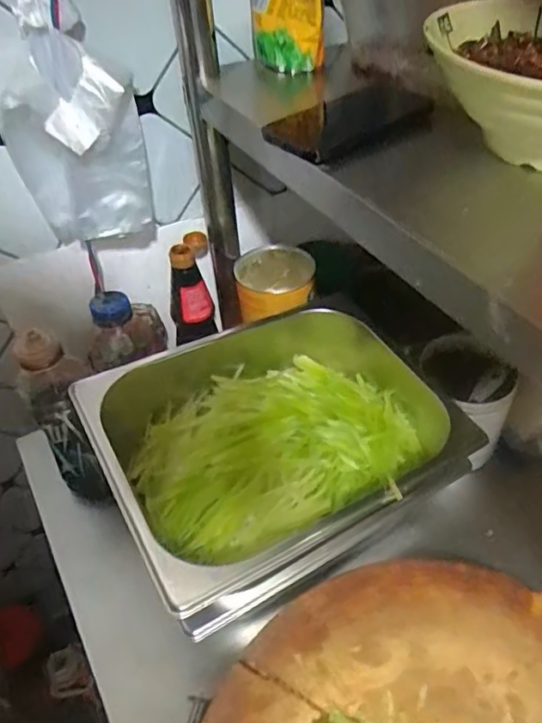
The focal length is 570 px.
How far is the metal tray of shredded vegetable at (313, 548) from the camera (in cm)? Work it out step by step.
Opposite edges: (165, 607), (482, 430)
Physical span: about 37.4 cm
Span in the image = sqrt((482 - 165)^2 + (607 - 430)^2) = 363 px
Distance = focal length * physical span / span in the image = 570 * 37.4 / 363 = 58.7 cm
